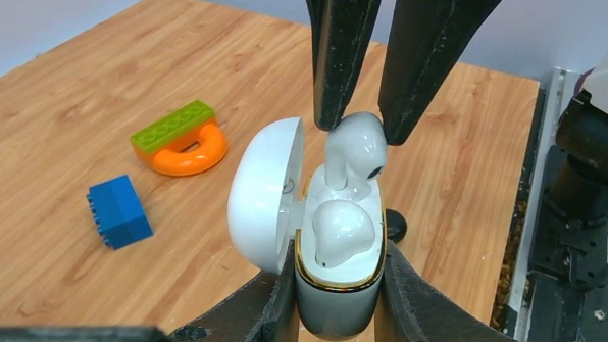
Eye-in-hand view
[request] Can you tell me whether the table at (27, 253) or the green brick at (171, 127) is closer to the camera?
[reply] the table
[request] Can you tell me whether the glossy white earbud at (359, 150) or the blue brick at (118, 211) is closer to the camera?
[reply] the glossy white earbud
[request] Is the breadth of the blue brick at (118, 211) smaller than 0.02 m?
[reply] no
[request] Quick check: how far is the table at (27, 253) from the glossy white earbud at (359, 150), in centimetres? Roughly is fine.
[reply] about 43 cm
